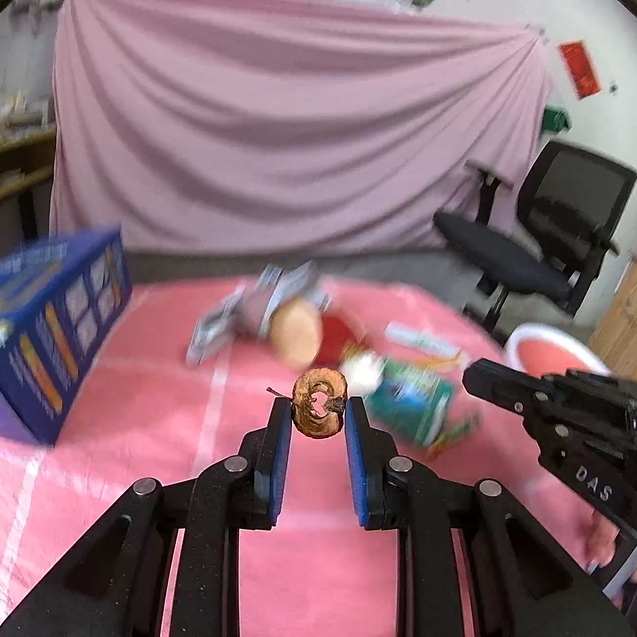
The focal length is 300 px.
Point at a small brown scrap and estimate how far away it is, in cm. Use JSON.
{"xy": [328, 381], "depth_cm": 12.1}
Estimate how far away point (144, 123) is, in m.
0.660
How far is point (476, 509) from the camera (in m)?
0.058
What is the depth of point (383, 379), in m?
0.228
